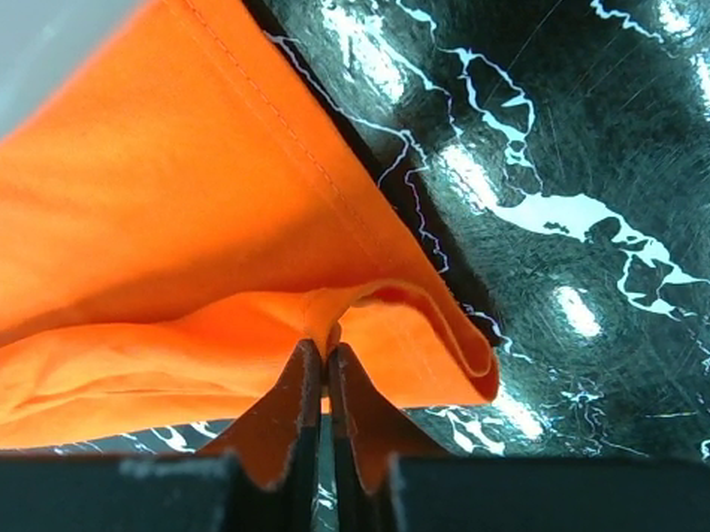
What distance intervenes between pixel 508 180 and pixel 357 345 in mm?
72

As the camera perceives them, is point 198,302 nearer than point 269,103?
No

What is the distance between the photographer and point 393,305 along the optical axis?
172 millimetres

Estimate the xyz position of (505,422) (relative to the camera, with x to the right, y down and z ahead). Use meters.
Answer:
(0.059, 0.061, 0.229)

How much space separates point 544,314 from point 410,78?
8.6cm

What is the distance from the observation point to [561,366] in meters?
0.197

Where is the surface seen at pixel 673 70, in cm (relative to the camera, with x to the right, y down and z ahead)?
(6.6, -4.0, 12.3)

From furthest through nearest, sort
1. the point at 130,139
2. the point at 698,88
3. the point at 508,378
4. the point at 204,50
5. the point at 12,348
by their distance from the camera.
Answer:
the point at 12,348, the point at 508,378, the point at 130,139, the point at 204,50, the point at 698,88

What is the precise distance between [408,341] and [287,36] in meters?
0.094

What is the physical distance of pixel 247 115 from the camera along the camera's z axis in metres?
0.155

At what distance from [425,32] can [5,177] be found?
15.7 centimetres

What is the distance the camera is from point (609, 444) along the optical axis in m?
0.221

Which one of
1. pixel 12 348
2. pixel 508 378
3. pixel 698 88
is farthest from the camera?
pixel 12 348

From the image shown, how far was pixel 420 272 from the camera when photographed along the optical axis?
17.5cm

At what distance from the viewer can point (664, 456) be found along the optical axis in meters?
0.217

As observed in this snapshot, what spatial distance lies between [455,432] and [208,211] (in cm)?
13.7

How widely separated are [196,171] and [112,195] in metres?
0.038

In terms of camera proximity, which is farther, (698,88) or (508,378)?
(508,378)

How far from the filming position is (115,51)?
15.2 cm

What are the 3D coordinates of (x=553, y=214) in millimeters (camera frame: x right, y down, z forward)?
(52, -13, 155)

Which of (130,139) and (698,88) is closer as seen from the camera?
(698,88)

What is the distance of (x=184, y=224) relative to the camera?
0.193 meters

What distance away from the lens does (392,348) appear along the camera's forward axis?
0.186 metres
